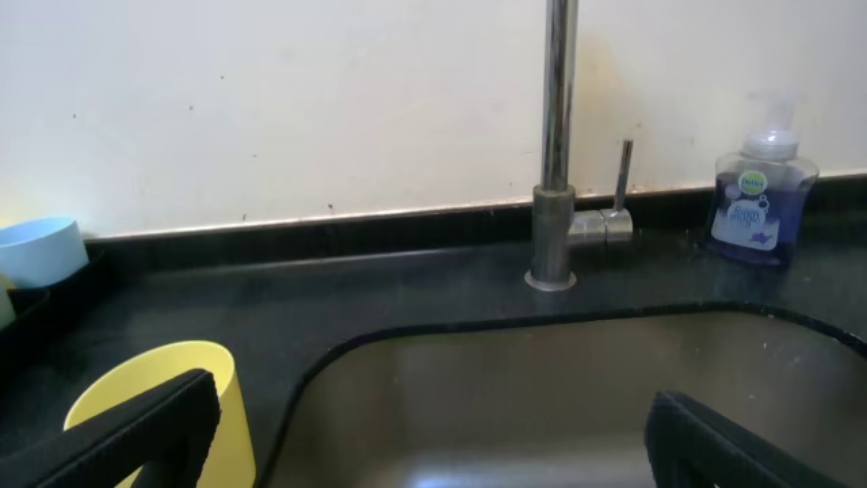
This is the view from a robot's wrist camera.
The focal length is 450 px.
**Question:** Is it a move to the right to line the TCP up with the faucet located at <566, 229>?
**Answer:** Yes

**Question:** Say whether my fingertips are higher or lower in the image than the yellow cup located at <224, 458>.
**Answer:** The fingertips are higher in the image.

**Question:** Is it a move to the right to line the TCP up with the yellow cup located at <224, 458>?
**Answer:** No

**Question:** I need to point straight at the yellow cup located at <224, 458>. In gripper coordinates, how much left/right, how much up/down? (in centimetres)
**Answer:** Go 10.5cm left and 12.0cm down.

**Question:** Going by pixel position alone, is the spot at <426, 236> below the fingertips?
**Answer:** No.

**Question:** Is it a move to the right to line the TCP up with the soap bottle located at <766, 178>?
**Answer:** Yes

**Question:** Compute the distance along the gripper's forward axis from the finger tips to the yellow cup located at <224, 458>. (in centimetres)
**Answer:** 7.2cm along the approach axis.

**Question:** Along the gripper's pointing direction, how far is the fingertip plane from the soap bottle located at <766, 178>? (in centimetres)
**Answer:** Estimated 31.2cm.

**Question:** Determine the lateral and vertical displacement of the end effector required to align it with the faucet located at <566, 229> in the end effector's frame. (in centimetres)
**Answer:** Shift 11.3cm right and 9.3cm down.

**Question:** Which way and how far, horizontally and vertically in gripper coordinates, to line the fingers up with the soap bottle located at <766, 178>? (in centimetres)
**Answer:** The gripper should go 29.3cm right and 5.5cm down.

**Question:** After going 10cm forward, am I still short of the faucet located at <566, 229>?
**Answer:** Yes

